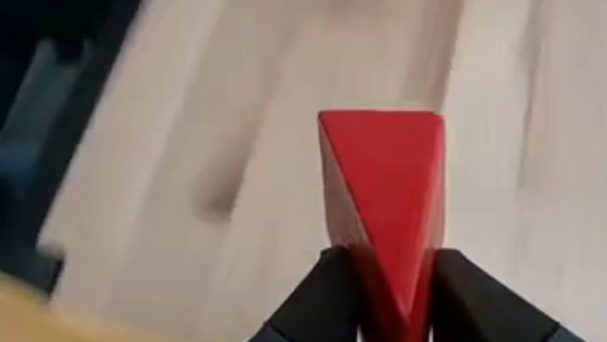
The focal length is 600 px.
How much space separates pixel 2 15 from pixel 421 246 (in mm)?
740

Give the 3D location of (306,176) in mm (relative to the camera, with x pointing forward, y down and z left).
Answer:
(316, 3, -2)

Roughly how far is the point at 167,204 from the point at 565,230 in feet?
0.666

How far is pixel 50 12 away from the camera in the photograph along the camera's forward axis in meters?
0.711

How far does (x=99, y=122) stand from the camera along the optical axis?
1.107 feet

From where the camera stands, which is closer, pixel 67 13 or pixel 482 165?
pixel 482 165

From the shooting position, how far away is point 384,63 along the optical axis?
33.9cm

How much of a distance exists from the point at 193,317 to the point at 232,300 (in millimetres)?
20

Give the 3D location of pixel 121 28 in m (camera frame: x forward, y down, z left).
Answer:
(0.362, -0.085, 0.108)

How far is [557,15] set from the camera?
0.345 meters

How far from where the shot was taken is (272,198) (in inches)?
12.29

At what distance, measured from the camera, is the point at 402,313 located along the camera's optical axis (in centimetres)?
8.1

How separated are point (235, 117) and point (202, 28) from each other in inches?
2.53

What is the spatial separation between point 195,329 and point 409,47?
0.633 feet

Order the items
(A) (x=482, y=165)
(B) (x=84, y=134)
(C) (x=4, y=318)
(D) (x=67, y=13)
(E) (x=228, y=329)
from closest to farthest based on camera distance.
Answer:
(C) (x=4, y=318) → (E) (x=228, y=329) → (A) (x=482, y=165) → (B) (x=84, y=134) → (D) (x=67, y=13)

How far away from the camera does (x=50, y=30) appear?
0.737 metres

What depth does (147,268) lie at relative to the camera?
302 mm

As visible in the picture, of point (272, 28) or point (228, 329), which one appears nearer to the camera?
point (228, 329)

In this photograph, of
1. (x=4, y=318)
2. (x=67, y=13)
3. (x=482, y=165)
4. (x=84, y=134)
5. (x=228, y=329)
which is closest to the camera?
(x=4, y=318)

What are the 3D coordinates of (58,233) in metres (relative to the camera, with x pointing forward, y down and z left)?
(0.313, 0.032, 0.125)

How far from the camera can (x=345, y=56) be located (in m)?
0.343

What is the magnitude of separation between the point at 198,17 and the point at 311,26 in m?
0.068

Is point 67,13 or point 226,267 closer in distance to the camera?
point 226,267
